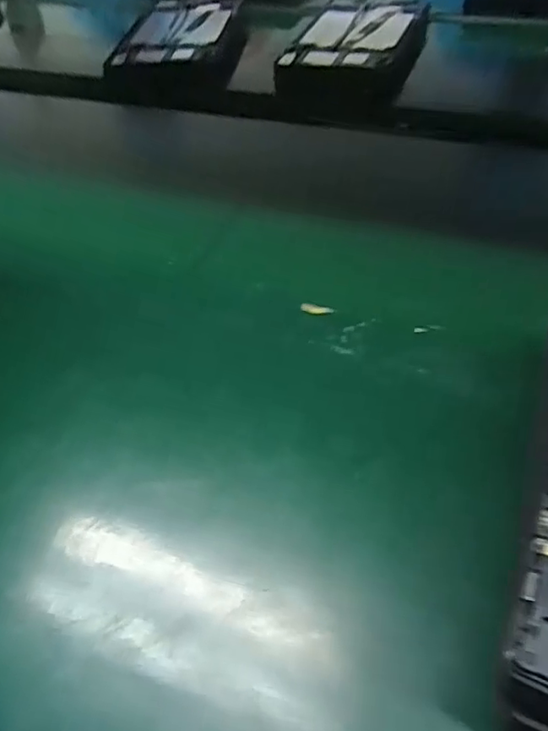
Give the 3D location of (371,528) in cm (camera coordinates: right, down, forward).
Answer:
(5.3, 8.9, 30.3)

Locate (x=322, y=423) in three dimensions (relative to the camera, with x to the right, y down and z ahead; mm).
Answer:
(30, 37, 351)

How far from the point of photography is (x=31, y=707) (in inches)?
10.43

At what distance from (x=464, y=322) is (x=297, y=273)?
14.3 centimetres

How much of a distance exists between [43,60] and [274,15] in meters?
0.831

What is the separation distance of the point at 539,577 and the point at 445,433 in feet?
0.405

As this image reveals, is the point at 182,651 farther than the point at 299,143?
No

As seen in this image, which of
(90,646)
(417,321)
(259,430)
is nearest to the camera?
(90,646)

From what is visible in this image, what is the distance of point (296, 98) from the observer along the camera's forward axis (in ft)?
2.513

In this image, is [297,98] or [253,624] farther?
[297,98]

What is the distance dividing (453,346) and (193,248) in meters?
0.239

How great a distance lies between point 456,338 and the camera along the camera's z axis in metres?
0.401

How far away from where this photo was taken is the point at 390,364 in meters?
0.389

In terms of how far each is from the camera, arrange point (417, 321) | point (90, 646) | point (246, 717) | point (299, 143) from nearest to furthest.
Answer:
1. point (246, 717)
2. point (90, 646)
3. point (417, 321)
4. point (299, 143)

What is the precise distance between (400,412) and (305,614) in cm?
13.5

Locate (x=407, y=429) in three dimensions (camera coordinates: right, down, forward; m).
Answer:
(0.081, 0.039, 0.341)

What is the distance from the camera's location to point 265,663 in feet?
0.884

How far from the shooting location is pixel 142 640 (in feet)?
0.921

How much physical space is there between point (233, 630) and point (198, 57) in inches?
30.23

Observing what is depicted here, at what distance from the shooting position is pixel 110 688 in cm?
26.5

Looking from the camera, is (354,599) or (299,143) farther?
(299,143)

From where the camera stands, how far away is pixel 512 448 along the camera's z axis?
311 millimetres

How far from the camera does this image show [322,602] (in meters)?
0.285
